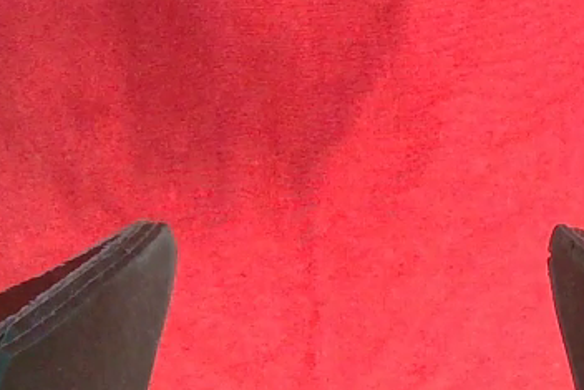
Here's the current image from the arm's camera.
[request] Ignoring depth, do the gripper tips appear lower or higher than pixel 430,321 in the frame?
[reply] higher
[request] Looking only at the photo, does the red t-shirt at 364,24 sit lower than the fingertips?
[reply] no
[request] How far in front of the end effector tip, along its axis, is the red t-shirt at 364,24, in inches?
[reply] 3.0
